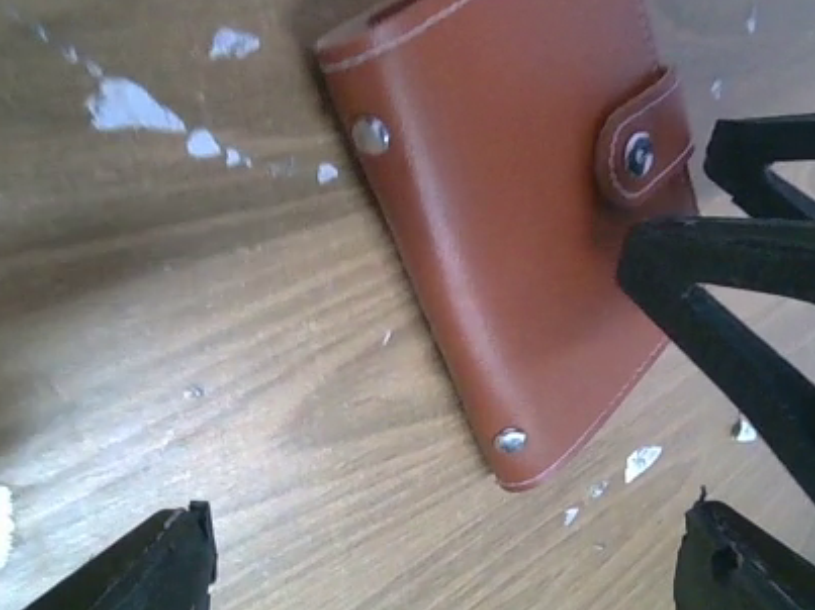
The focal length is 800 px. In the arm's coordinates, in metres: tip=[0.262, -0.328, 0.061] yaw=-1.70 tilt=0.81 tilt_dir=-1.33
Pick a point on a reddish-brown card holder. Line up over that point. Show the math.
Reddish-brown card holder: pixel (508, 102)
Going straight down, the gripper lands at: (227, 442)
Error right in the image ≈ 0.051 m
Error up in the image ≈ 0.055 m
Image right, in the arm's axes = (cos(yaw), sin(yaw)) = (cos(-1.70), sin(-1.70)) = (-0.129, -0.992)
Image up, in the arm's axes = (-sin(yaw), cos(yaw)) = (0.992, -0.129)
Move = error right × image right + error up × image up = 0.051 × (-0.129, -0.992) + 0.055 × (0.992, -0.129) = (0.048, -0.058) m
Target = tip + move = (0.262, -0.328) + (0.048, -0.058) = (0.310, -0.386) m
Length of the move = √(0.048² + (-0.058)²) = 0.075 m
Lined up before moving (within 0.02 m)? 0.075 ≥ 0.02, so no
